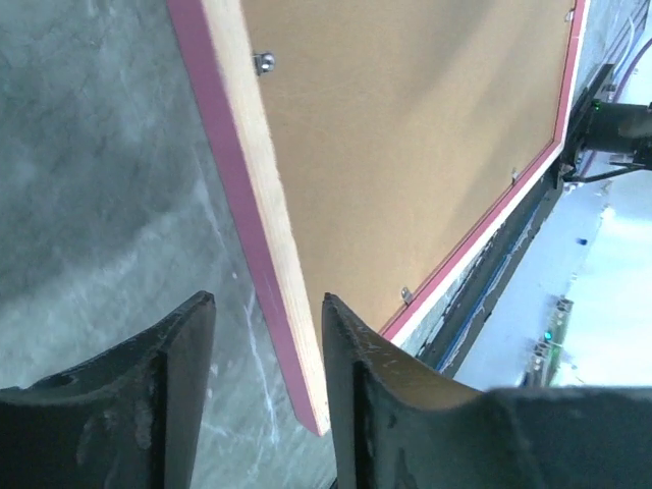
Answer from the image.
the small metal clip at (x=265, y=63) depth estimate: 17.2 centimetres.
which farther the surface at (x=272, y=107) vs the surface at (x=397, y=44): The surface at (x=397, y=44).
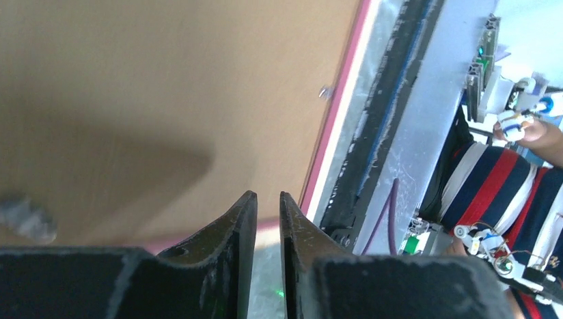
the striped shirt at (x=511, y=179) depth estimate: 84.9 centimetres.
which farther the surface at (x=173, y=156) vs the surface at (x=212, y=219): The surface at (x=212, y=219).
